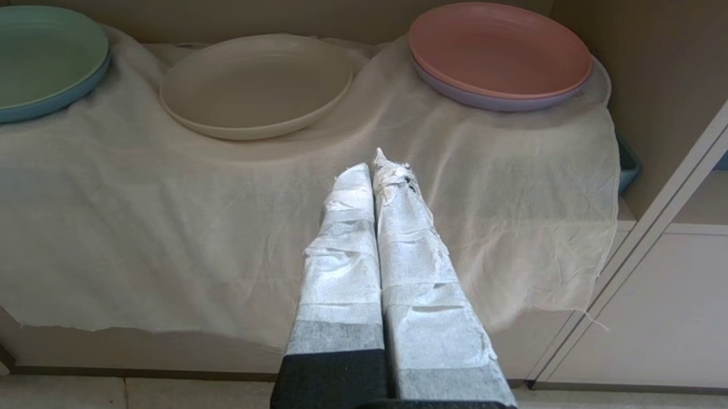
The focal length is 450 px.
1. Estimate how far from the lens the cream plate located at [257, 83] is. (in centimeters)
Estimated at 49.1 centimeters.
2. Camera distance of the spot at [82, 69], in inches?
I'd say 18.2 inches.
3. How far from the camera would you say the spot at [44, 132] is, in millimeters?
It's 407 millimeters away.
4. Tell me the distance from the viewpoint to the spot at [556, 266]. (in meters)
Estimated at 0.505 meters.
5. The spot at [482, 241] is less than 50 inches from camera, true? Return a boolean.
true
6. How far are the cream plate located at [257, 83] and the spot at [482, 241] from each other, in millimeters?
Just about 296 millimeters.
